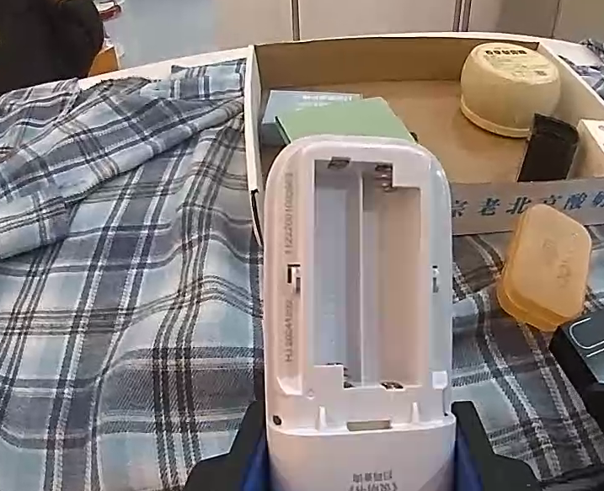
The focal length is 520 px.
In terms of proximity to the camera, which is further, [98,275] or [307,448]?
[98,275]

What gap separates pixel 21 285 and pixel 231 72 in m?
0.252

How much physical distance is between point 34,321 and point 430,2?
1621mm

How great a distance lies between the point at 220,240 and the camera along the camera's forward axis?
267 millimetres

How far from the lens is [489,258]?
0.864 feet

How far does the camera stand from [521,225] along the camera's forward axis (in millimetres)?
237

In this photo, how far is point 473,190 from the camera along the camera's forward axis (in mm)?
249

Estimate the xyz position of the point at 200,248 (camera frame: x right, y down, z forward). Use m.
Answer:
(-0.051, 0.001, 0.260)

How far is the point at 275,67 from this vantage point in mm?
384

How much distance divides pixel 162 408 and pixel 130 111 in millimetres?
252

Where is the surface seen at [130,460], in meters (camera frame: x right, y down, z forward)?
(-0.069, 0.083, 0.184)

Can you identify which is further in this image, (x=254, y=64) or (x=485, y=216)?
(x=254, y=64)

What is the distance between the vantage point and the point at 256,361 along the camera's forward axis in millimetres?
207

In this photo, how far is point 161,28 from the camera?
103.97 inches

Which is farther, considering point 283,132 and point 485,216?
point 283,132

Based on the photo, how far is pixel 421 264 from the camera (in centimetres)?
10.7

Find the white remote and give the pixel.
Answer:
(358,354)

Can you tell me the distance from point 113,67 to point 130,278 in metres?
2.155
